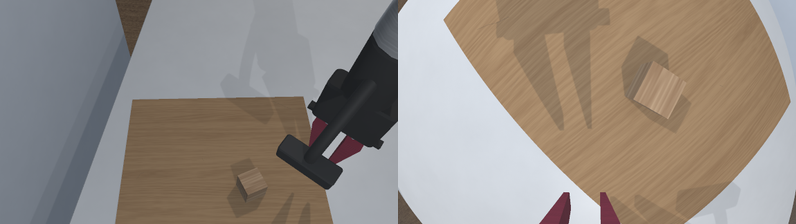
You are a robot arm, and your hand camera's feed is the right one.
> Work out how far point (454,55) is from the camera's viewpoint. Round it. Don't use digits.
fifteen centimetres
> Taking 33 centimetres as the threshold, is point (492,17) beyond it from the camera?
nope
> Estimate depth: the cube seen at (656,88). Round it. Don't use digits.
fourteen centimetres
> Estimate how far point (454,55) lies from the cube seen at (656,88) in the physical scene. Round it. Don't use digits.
twenty-one centimetres
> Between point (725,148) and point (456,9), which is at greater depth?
point (725,148)
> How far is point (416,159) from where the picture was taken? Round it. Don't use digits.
seventeen centimetres
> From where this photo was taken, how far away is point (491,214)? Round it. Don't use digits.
nineteen centimetres
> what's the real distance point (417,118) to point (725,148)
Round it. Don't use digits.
forty centimetres
